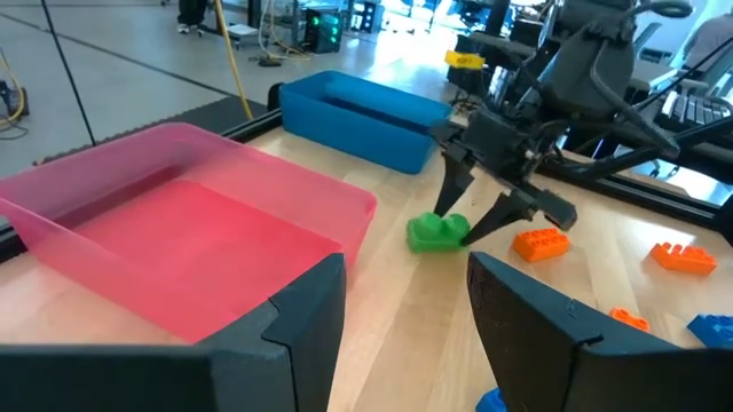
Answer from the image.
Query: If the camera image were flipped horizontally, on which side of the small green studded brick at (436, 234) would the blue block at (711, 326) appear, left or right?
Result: left
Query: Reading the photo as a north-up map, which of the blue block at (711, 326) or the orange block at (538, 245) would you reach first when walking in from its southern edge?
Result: the blue block
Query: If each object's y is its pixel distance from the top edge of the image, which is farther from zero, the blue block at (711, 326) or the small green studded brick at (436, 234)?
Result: the blue block
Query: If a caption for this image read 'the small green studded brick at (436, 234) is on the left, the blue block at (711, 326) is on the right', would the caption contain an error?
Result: no
